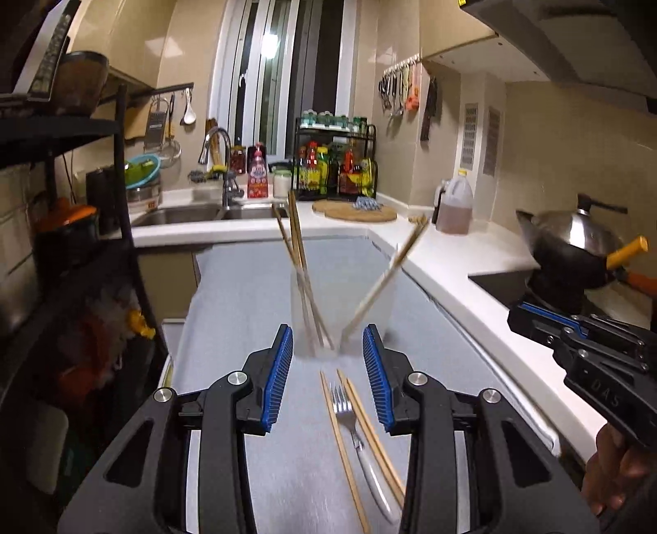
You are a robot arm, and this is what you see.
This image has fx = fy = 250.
Q: Compute the depth of the grey mat seen at (254, 295) in camera coordinates. (Unit: millimetres)
A: 509
Q: How far does the camera sit from pixel (474, 371)? (Unit: millimetres)
A: 337
Q: Need the closer of pixel (180, 442) and pixel (163, 171) to the camera.
A: pixel (180, 442)
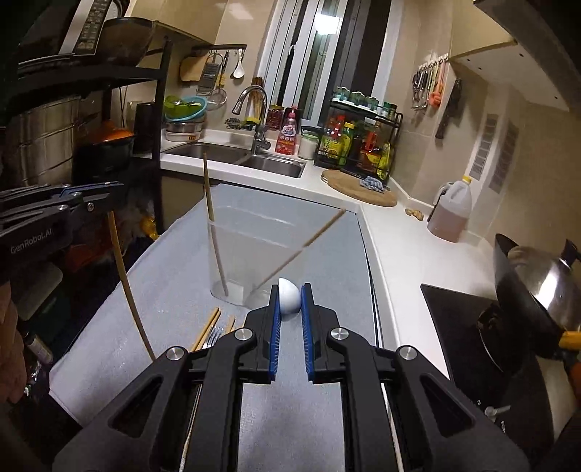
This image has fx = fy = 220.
Q: Compute the depth of pixel (191, 83) in camera coordinates. (Unit: millimetres)
A: 1081
Q: How far does the camera sit from the fork seen at (212, 331)? (Unit: millimetres)
A: 308
Q: Need the closer of pixel (343, 167) and pixel (324, 181) to the camera.
A: pixel (324, 181)
